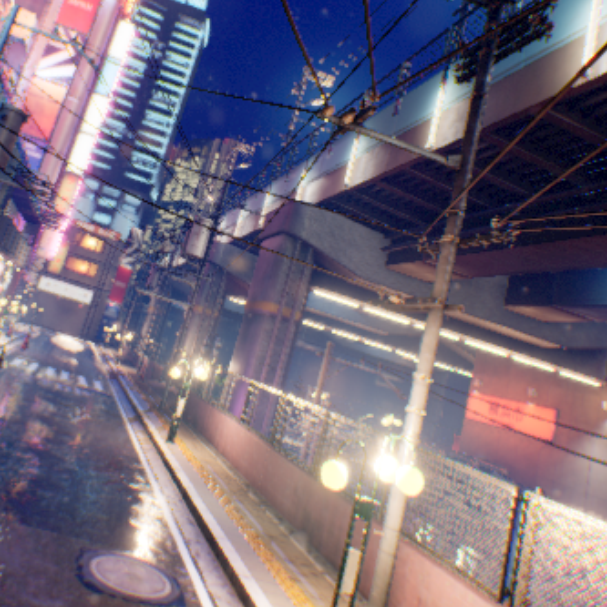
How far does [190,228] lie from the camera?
24296mm

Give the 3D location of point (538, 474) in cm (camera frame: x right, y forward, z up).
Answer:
(1112, 3321, -800)

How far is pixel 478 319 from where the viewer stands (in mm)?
26074

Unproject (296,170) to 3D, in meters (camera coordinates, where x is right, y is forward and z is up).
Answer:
(-0.45, 26.77, 6.29)

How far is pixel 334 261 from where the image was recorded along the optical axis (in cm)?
2356

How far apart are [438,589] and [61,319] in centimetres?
6285

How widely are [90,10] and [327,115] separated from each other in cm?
4178

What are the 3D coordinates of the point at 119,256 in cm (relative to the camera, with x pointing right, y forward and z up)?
(-2192, 6624, 572)

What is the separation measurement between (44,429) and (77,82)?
3531 centimetres

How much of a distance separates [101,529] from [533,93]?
1158cm

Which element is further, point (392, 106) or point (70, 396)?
point (70, 396)

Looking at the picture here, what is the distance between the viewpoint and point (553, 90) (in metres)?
12.1

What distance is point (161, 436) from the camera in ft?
55.8

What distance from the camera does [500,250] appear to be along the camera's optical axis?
1835 centimetres

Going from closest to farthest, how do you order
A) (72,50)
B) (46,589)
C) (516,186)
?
(46,589)
(516,186)
(72,50)

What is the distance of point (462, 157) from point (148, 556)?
23.3ft

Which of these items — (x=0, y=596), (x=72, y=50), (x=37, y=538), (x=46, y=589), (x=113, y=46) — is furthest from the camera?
(x=113, y=46)

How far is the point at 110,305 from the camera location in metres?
66.6

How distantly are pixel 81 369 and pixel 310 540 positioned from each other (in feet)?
74.7

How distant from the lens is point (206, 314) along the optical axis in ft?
119

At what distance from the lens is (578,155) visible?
14663 mm

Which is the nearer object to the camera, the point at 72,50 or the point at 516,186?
the point at 516,186

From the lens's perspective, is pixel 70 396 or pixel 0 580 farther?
pixel 70 396
